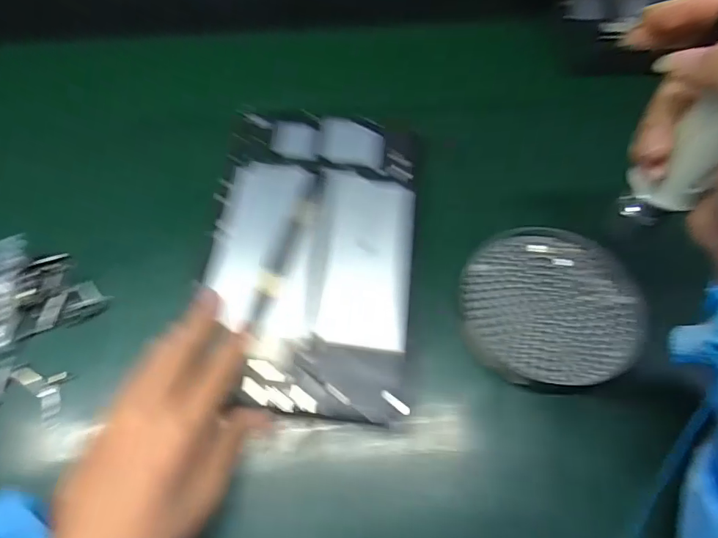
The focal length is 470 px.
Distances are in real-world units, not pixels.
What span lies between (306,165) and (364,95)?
22.1 cm

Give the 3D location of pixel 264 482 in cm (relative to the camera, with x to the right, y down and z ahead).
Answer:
(-6.0, 13.5, 29.4)

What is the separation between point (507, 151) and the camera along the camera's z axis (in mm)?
512

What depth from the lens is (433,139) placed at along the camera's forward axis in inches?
21.41

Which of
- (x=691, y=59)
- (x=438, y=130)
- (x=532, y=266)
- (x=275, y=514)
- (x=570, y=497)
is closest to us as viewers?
(x=691, y=59)

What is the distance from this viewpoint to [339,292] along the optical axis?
1.086 ft

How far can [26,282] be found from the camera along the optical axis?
13.21 inches

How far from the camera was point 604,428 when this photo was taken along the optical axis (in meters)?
0.33

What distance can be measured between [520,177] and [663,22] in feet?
0.89

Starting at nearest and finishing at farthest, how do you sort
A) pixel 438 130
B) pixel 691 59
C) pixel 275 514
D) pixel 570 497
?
pixel 691 59
pixel 275 514
pixel 570 497
pixel 438 130

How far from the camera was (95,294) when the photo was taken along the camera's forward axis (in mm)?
343

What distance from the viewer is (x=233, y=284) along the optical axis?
328 mm

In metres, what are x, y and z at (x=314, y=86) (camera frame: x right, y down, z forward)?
(-0.053, -0.215, 0.555)

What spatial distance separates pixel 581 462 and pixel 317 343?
19.2 cm

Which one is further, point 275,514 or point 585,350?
point 585,350

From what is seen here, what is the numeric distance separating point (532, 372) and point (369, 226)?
0.15 metres

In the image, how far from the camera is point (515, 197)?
49.5 cm

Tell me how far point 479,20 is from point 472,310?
13.78 inches

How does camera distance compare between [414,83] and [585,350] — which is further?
[414,83]

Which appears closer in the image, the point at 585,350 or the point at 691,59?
the point at 691,59

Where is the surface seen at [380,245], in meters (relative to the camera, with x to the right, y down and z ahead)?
(0.015, -0.017, 0.346)

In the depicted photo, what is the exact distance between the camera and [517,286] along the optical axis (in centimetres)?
35.2

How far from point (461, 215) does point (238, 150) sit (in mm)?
248
